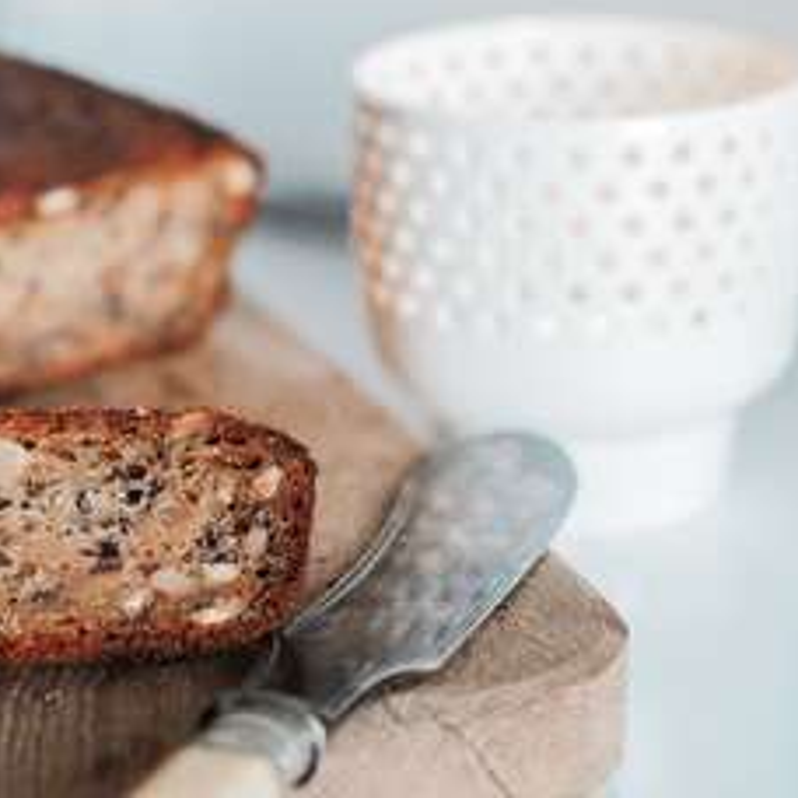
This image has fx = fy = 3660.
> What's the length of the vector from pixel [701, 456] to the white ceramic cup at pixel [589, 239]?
Approximately 0.05 m.
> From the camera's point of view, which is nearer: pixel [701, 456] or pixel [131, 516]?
Pixel [131, 516], it seems.
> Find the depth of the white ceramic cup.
Roughly 0.57 m from the viewpoint.
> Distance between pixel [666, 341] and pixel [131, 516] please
That's roughly 0.11 m.
